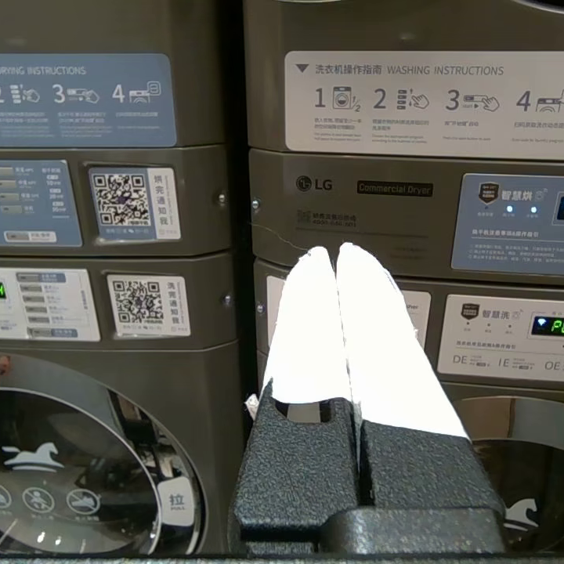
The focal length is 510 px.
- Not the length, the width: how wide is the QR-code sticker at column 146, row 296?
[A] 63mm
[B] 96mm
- B
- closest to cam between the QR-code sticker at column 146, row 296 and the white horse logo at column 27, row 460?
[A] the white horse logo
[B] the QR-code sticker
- B
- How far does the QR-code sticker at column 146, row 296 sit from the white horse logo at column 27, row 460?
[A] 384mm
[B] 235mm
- A
